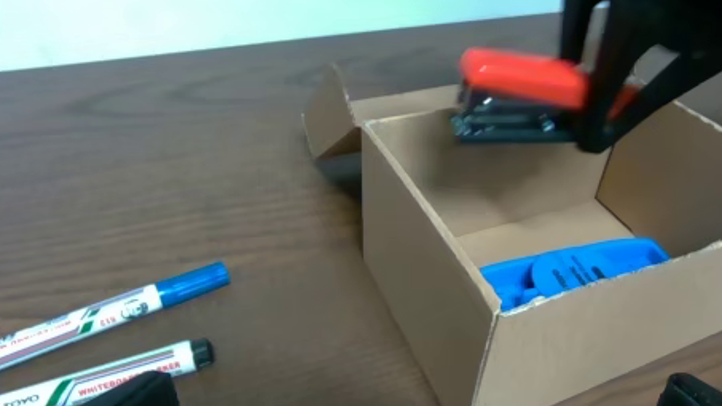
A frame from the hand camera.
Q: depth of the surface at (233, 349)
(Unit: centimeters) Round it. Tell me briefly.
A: About 28 centimeters from the camera.
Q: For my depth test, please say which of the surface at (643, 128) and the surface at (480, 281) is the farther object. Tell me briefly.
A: The surface at (643, 128) lies farther out.
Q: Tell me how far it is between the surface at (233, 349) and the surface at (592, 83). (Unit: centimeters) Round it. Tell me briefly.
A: About 22 centimeters, straight-line.
